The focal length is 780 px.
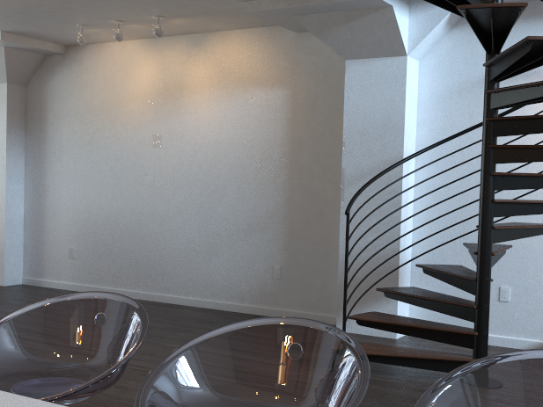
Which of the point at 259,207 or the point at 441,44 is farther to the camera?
the point at 259,207

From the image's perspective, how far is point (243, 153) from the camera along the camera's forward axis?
8.24 meters

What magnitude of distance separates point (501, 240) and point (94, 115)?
17.8 feet

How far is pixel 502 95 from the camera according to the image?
5.31 metres

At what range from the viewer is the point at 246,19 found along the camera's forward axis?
7774mm

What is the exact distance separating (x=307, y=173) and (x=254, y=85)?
1116 millimetres

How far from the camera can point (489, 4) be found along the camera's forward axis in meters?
4.51

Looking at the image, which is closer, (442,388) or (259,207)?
(442,388)

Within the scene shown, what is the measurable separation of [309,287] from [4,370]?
5828 mm

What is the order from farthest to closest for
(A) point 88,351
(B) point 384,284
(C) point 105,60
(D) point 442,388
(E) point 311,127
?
(C) point 105,60, (E) point 311,127, (B) point 384,284, (A) point 88,351, (D) point 442,388

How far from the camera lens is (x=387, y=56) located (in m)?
7.10

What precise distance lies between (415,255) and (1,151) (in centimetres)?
542

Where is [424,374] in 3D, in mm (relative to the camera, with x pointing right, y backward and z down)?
(1118, -5711, 1255)

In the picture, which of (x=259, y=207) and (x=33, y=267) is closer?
(x=259, y=207)

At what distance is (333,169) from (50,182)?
3.91m

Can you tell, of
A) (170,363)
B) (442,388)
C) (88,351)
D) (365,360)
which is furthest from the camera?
(88,351)

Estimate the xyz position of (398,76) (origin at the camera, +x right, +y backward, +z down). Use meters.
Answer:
(1.13, -7.05, -1.13)

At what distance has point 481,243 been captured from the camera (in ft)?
17.9

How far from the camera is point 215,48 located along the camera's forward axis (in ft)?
27.6

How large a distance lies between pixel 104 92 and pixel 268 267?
301cm

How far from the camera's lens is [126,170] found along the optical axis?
9054 mm

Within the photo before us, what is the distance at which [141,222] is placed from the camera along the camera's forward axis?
8942 millimetres

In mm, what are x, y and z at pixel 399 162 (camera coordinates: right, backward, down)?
(1030, -6314, -331)
